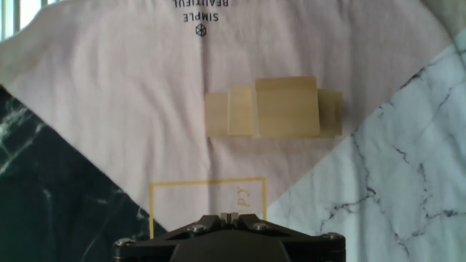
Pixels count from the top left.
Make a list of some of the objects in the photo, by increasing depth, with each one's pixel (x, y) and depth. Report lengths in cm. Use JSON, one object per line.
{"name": "tan wooden block", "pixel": [285, 108], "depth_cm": 32.3}
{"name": "tan wooden block", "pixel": [326, 97], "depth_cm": 37.9}
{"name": "tan wooden block", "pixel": [240, 122], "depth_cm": 38.7}
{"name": "tan wooden block", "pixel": [215, 104], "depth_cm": 43.4}
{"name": "tan wooden block", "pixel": [338, 99], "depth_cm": 44.1}
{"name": "pink cloth", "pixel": [124, 83], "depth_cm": 48.8}

